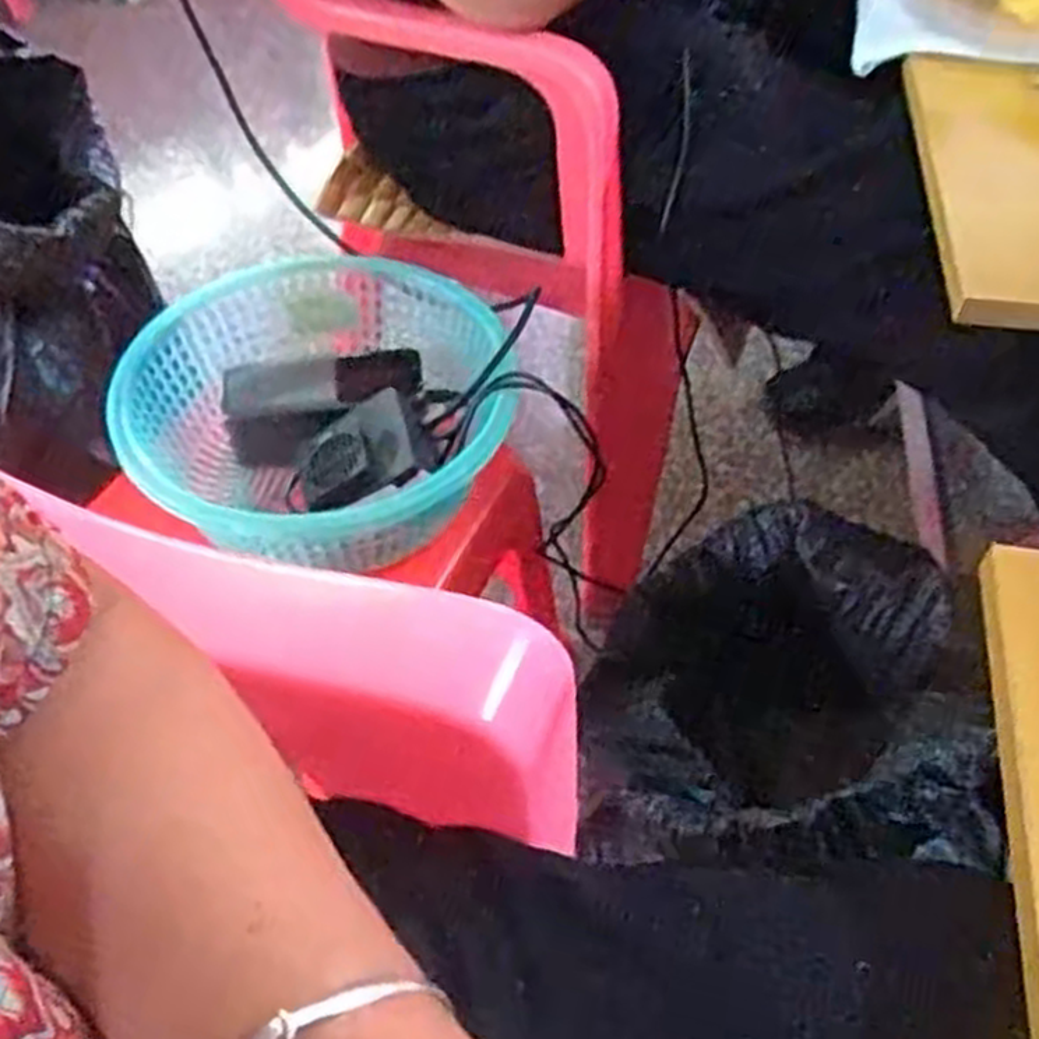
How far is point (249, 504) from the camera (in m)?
0.651
